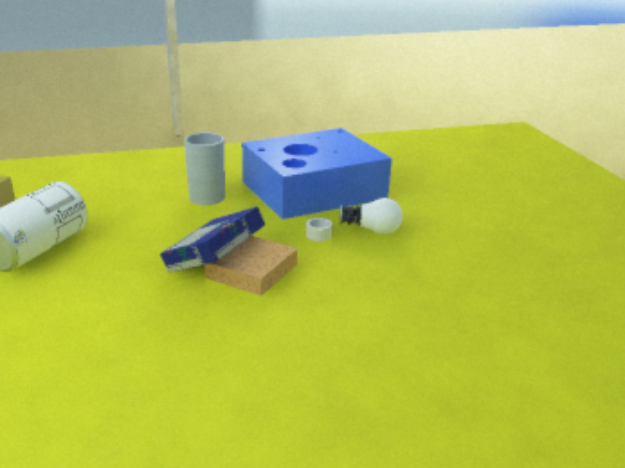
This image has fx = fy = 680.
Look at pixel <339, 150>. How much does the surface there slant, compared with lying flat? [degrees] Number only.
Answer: 0
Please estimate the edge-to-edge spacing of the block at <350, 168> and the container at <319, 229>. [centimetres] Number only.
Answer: 4.3
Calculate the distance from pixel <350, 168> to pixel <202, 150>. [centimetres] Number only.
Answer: 19.3
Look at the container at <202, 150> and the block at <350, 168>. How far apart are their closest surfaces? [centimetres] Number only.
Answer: 4.0
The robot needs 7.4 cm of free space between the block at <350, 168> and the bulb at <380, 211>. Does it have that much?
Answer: no
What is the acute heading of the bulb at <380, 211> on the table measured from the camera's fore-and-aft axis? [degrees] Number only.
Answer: 89
